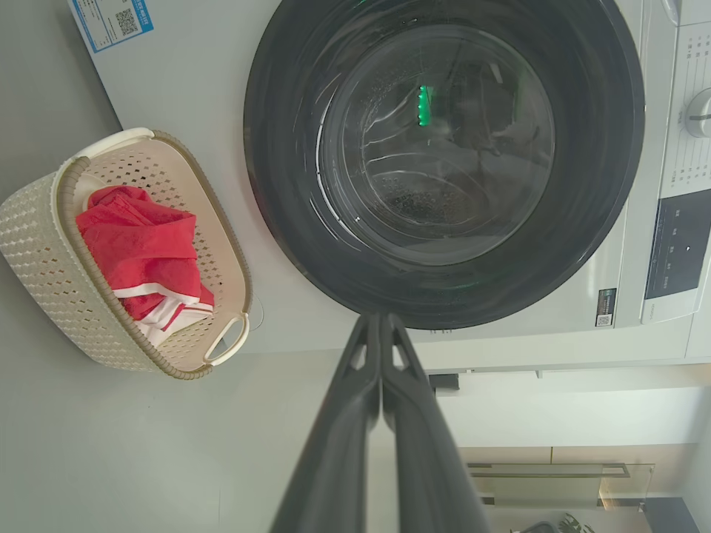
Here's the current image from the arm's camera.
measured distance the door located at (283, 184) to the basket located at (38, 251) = 10.7 inches
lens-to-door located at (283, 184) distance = 19.7 inches
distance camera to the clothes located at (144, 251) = 17.1 inches
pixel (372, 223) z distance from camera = 21.8 inches
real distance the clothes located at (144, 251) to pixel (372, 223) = 11.8 inches
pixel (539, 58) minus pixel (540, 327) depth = -5.6 inches
